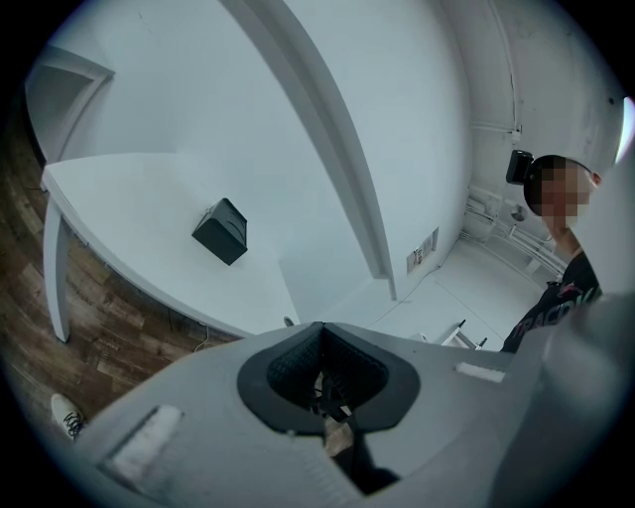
[request] How far away does point (189, 293) sit from the point where this was shot?
a. 33 cm
b. 22 cm
[reply] b
[request] Please determine whether the box at (221, 230) is closer to the camera than point (424, 267).
a. No
b. Yes
[reply] b
[request] Any idea how far point (437, 201) is from the box at (221, 230)?
a. 95 cm
b. 157 cm
c. 57 cm
d. 262 cm
[reply] b
[request] I need the actual distance from point (389, 292) to point (265, 121), not the on-screen one.
a. 196 cm
b. 372 cm
c. 103 cm
[reply] a
